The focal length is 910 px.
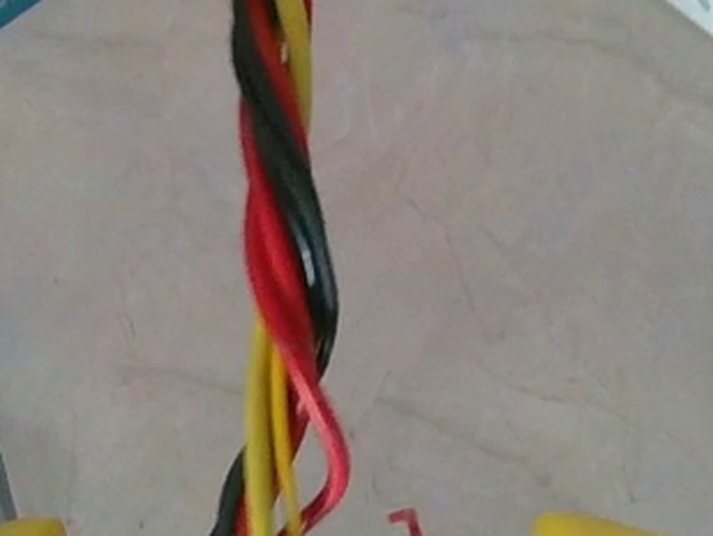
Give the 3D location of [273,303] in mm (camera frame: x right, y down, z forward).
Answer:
(-10, 4, 107)

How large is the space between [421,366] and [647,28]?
0.20 metres

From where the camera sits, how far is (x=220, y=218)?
45.8 cm

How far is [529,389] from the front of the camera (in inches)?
14.13

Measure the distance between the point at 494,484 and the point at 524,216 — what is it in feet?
0.39

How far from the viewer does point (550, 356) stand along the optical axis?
36.3 centimetres

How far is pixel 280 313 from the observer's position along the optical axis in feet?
0.35

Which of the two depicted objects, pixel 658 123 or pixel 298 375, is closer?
pixel 298 375

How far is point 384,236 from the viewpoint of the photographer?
419 millimetres

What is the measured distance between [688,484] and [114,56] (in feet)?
1.36

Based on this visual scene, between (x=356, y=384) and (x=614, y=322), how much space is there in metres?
0.11

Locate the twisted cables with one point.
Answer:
[282, 197]

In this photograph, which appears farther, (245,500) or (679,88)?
(679,88)

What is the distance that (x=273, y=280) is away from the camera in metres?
0.11

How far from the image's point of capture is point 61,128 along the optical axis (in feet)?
1.77

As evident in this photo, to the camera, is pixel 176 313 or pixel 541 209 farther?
pixel 176 313

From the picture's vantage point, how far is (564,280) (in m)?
0.38

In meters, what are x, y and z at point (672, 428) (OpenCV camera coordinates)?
(0.111, 0.056, 0.334)
